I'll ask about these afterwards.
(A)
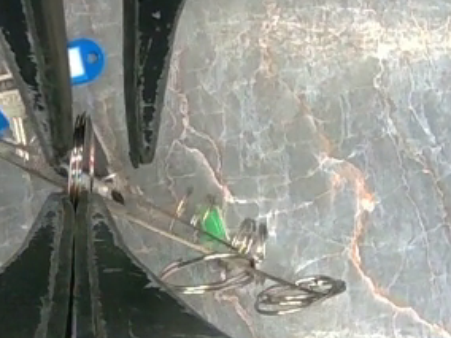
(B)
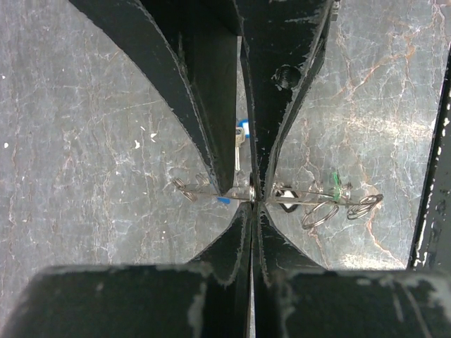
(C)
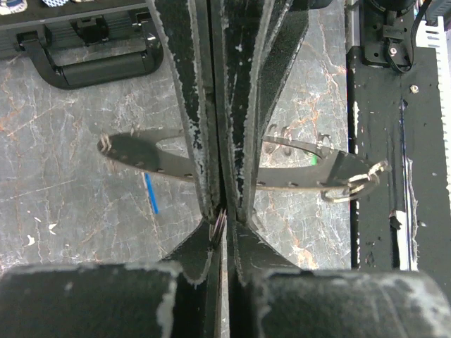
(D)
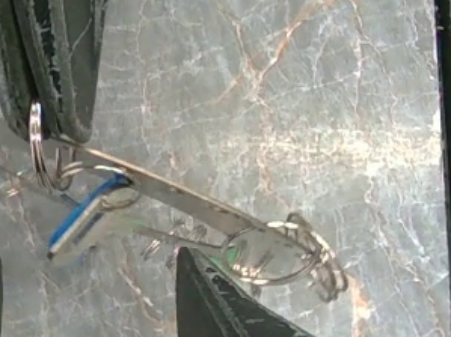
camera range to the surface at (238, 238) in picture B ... 9.8 centimeters
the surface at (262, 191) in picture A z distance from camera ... 35.1 centimeters
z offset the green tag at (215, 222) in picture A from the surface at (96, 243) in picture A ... 23.7 centimeters
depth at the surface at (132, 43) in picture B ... 9.0 centimeters
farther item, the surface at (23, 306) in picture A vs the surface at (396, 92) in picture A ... The surface at (396, 92) in picture A
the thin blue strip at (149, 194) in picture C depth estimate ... 34.0 centimeters
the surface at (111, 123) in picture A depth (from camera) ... 34.7 centimeters
